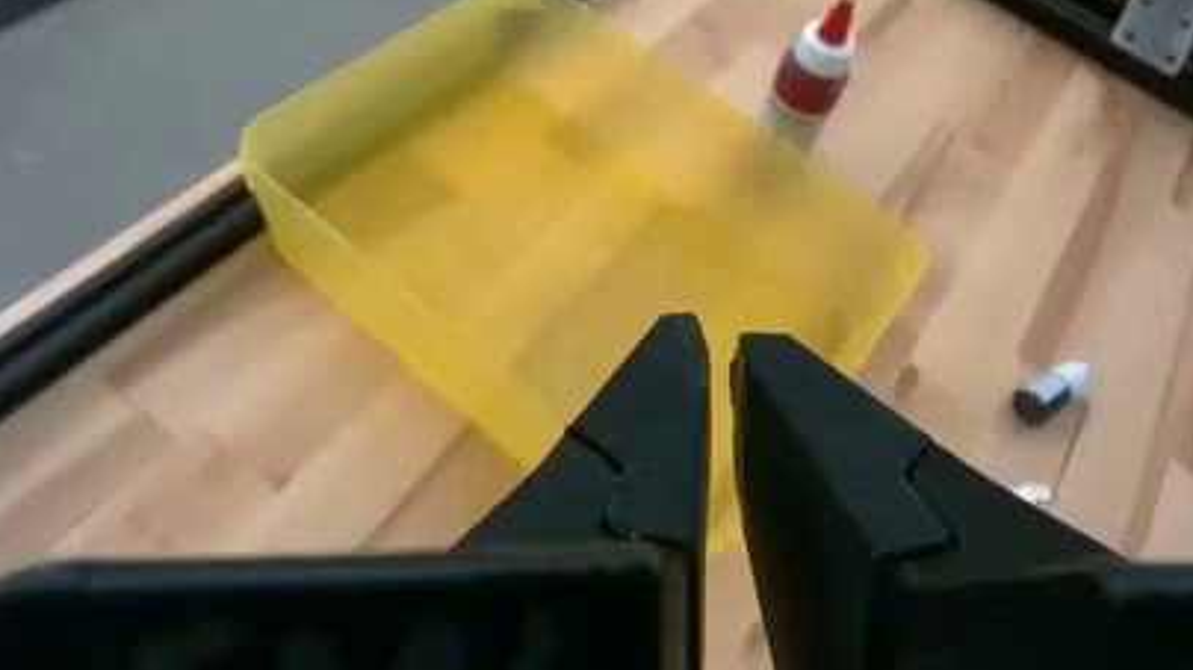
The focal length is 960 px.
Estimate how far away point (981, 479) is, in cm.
6.8
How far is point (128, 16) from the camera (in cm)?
165.2
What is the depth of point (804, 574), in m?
0.076
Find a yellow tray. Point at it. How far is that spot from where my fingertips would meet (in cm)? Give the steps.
Where the fingertips would meet: pixel (731, 362), depth ≈ 11.0 cm
Yellow tray: pixel (577, 216), depth ≈ 48.3 cm
Ahead = object depth − fingertip depth = 48.3 − 11.0 = 37.3 cm
Right of the fingertips ≈ -4.3 cm
Down from the fingertips ≈ -0.8 cm
Distance = √(ahead² + right² + down²) = √(37.3² + (-4.3)² + (-0.8)²) = 37.6 cm
